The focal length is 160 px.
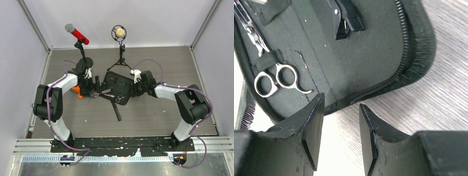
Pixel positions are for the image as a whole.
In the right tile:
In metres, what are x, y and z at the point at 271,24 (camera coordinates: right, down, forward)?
(-0.090, -0.071, 0.174)

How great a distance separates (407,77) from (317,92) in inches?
3.56

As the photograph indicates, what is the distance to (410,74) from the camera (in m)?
0.131

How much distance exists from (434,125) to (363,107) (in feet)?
0.236

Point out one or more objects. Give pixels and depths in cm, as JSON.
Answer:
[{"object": "clip", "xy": [344, 18], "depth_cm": 13.2}, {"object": "strap", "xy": [265, 58], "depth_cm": 17.3}]

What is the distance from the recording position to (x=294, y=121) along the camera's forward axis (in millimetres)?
90

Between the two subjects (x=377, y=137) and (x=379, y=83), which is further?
(x=379, y=83)

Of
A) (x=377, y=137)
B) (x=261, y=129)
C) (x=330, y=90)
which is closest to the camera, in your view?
(x=377, y=137)

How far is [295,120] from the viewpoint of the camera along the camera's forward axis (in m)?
0.090

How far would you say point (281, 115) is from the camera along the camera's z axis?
7.17 inches

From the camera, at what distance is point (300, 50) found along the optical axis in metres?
0.168

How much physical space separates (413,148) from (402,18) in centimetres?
11.3

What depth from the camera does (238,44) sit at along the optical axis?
0.591 ft

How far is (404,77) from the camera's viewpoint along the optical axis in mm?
132

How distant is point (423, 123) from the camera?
14.9cm

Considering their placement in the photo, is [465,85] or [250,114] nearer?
[465,85]

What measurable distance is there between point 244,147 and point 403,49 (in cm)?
12.2

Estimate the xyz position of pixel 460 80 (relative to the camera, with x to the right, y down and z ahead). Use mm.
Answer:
(94, -6, 137)
